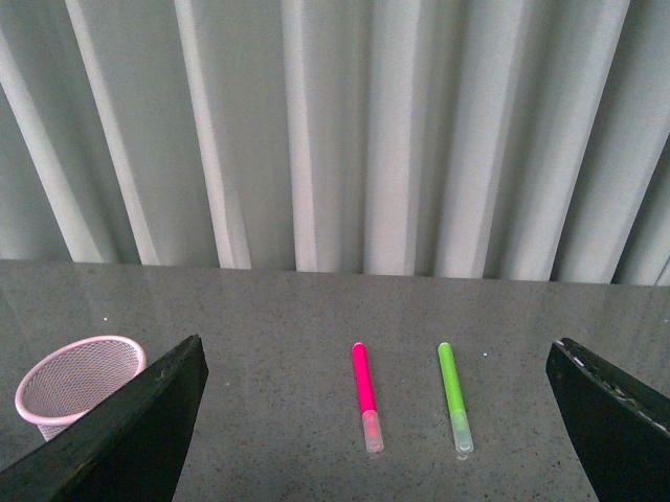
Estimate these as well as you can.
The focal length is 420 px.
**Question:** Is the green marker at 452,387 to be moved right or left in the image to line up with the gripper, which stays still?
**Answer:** Left.

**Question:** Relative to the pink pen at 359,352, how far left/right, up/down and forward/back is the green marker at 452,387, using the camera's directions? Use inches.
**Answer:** Right by 3.7 inches / down by 1.0 inches / back by 1.9 inches.

